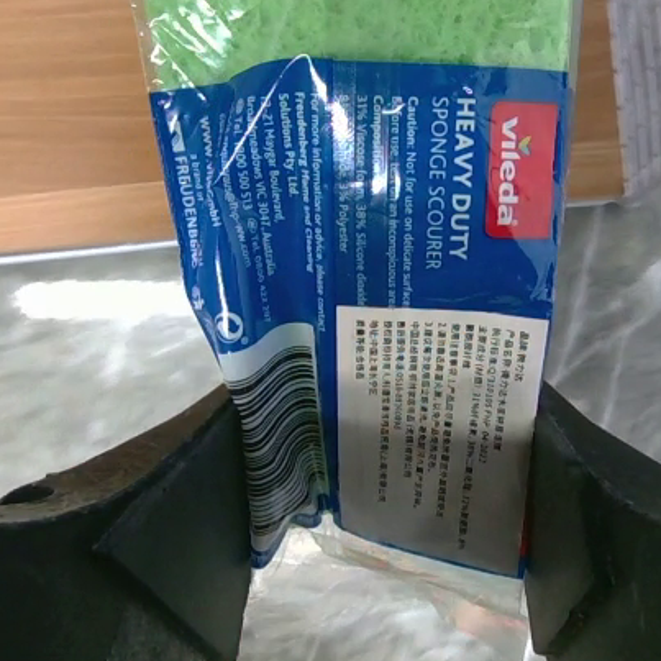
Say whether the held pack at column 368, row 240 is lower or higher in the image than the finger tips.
Higher
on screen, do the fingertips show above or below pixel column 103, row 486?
Above
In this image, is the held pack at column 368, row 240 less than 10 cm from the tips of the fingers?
Yes
